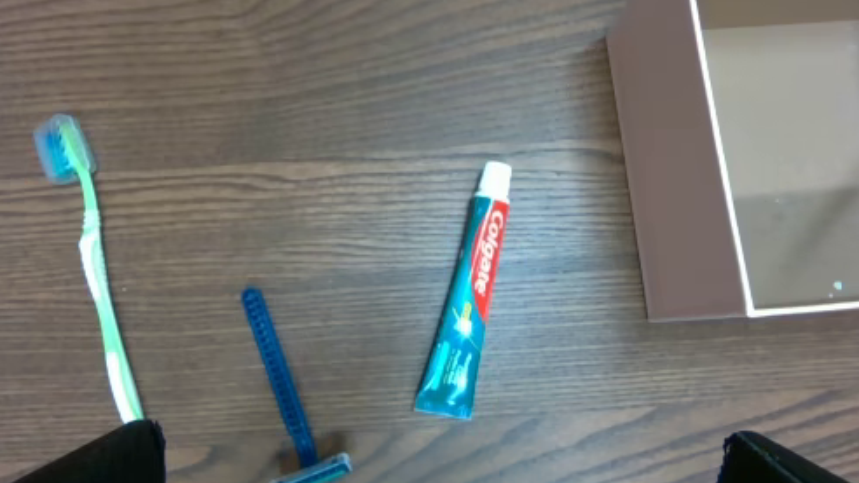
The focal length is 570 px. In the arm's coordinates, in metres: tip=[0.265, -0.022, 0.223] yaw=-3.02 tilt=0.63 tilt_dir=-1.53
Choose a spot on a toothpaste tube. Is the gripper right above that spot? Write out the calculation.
Toothpaste tube: at (446, 396)
Spot straight below the gripper: (419, 376)
Gap right in the picture ~ 0.015 m
Gap up in the picture ~ -0.011 m
Picture right, in the arm's axes = (cos(yaw), sin(yaw)) = (cos(-3.02), sin(-3.02)) = (-0.993, -0.121)
Picture up, in the arm's axes = (-sin(yaw), cos(yaw)) = (0.121, -0.993)
Move = gap right * picture right + gap up * picture up = 0.015 * (-0.993, -0.121) + (-0.011) * (0.121, -0.993) = (-0.016, 0.009) m
New position = tip + move = (0.265, -0.022) + (-0.016, 0.009) = (0.249, -0.013) m
Distance to move = sqrt((-0.016)**2 + 0.009**2) = 0.018 m
Lined up (within 0.02 m)? 0.018 < 0.02, so yes
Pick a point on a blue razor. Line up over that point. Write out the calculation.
Blue razor: at (325, 471)
Spot straight below the gripper: (419, 376)
Gap right in the picture ~ -0.048 m
Gap up in the picture ~ -0.049 m
Picture right, in the arm's axes = (cos(yaw), sin(yaw)) = (cos(-3.02), sin(-3.02)) = (-0.993, -0.121)
Picture up, in the arm's axes = (-sin(yaw), cos(yaw)) = (0.121, -0.993)
Move = gap right * picture right + gap up * picture up = -0.048 * (-0.993, -0.121) + (-0.049) * (0.121, -0.993) = (0.042, 0.054) m
New position = tip + move = (0.265, -0.022) + (0.042, 0.054) = (0.307, 0.032) m
Distance to move = sqrt(0.042**2 + 0.054**2) = 0.068 m
Lined up already (within 0.02 m)? 0.068 >= 0.02, so no
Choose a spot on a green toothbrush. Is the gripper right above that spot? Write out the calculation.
Green toothbrush: at (61, 142)
Spot straight below the gripper: (419, 376)
Gap right in the picture ~ -0.207 m
Gap up in the picture ~ 0.129 m
Picture right, in the arm's axes = (cos(yaw), sin(yaw)) = (cos(-3.02), sin(-3.02)) = (-0.993, -0.121)
Picture up, in the arm's axes = (-sin(yaw), cos(yaw)) = (0.121, -0.993)
Move = gap right * picture right + gap up * picture up = -0.207 * (-0.993, -0.121) + 0.129 * (0.121, -0.993) = (0.221, -0.103) m
New position = tip + move = (0.265, -0.022) + (0.221, -0.103) = (0.486, -0.125) m
Distance to move = sqrt(0.221**2 + (-0.103)**2) = 0.244 m
Lined up (within 0.02 m)? 0.244 >= 0.02, so no
